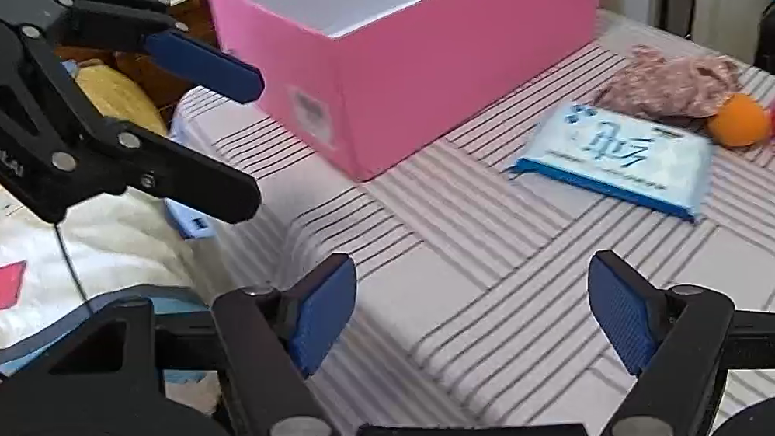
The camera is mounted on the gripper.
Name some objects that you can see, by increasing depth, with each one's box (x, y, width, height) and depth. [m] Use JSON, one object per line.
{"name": "white blue wipes packet", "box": [512, 102, 200, 118], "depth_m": 0.377}
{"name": "orange fruit", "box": [707, 93, 64, 55], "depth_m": 0.386}
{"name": "pink scrunched cloth", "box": [593, 45, 146, 75], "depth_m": 0.413}

